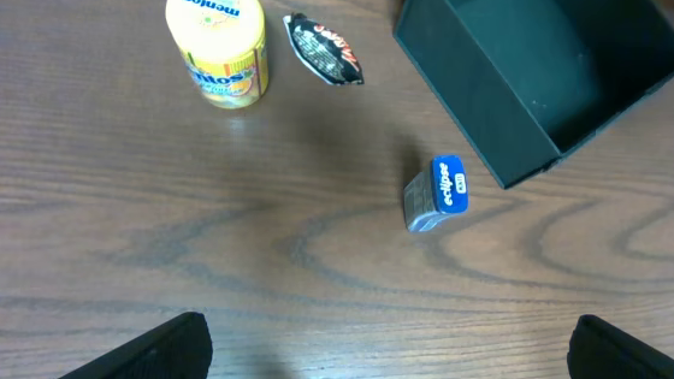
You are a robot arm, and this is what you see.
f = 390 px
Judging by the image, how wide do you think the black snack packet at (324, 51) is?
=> 1.5 in
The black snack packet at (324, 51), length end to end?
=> 3.1 in
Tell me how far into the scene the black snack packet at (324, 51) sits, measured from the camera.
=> 12.9 in
